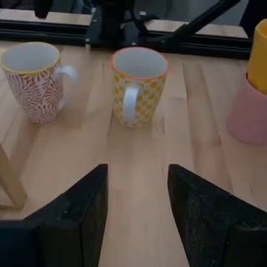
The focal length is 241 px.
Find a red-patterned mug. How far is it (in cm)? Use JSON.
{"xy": [35, 77], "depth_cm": 32.9}
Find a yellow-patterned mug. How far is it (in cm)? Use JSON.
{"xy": [137, 85], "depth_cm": 32.8}
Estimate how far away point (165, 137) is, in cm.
39.7
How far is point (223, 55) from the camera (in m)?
0.57
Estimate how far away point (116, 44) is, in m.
0.55
